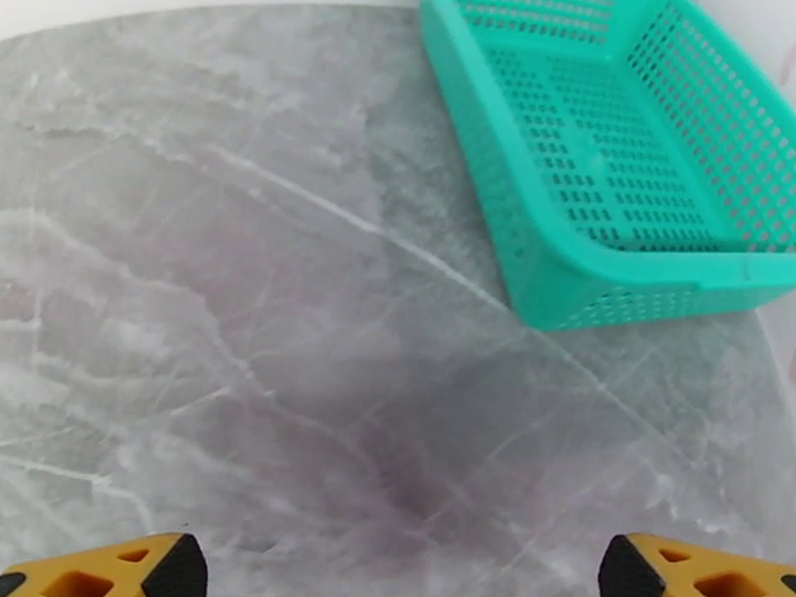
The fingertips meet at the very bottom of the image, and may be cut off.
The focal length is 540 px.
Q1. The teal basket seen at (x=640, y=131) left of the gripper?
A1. no

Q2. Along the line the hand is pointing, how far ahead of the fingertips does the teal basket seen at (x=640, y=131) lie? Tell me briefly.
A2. Still 35.7 cm.

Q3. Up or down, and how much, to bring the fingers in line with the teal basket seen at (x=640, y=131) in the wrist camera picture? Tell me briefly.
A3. It's 3.0 cm up.

